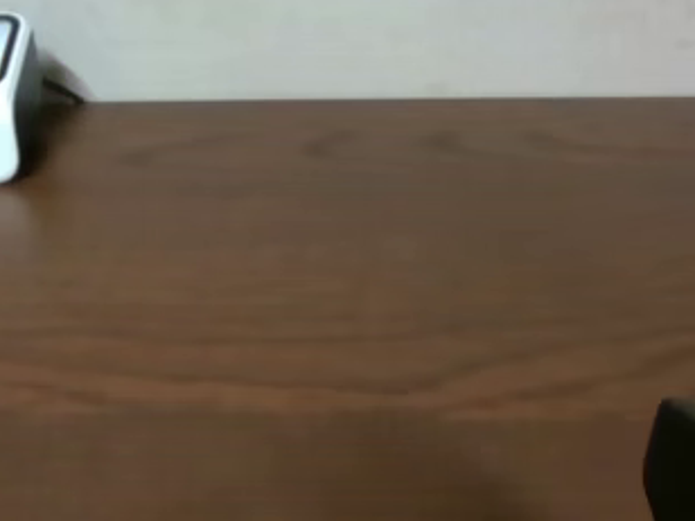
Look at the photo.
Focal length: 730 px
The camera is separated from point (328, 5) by 0.58 meters.
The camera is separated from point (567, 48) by 0.61 meters.
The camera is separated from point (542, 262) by 0.43 meters.
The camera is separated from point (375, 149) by 0.54 meters.
